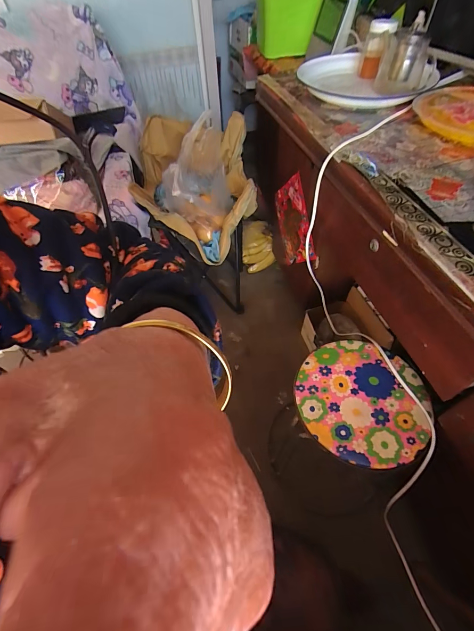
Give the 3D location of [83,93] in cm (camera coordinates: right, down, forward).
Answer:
(-54.6, -78.8, 109.9)

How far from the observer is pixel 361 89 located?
85.8 centimetres

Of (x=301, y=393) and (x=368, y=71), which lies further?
(x=368, y=71)

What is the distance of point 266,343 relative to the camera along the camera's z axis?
1.216 meters

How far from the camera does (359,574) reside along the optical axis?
801 millimetres

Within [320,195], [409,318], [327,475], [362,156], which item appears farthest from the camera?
[327,475]

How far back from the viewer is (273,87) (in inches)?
36.79

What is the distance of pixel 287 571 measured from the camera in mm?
386

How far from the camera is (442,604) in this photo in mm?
584

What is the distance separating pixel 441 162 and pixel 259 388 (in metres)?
0.840

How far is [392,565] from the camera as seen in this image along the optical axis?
31.11 inches

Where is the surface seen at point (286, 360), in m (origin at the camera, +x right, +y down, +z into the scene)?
(0.186, 0.168, 1.157)

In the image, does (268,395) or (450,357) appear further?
(268,395)

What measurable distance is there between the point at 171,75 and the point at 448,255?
122.5cm

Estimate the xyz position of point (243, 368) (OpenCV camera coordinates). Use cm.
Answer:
(2.6, 20.4, 118.9)

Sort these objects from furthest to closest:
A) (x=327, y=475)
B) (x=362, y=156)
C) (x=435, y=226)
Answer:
(x=327, y=475), (x=362, y=156), (x=435, y=226)

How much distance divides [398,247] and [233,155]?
2.416ft

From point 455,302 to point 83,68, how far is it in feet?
4.206

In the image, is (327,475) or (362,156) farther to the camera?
(327,475)

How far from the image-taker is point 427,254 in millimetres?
454

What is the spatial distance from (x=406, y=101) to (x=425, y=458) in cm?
79.7

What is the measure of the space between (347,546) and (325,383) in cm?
52.1

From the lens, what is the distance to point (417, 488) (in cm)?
62.5
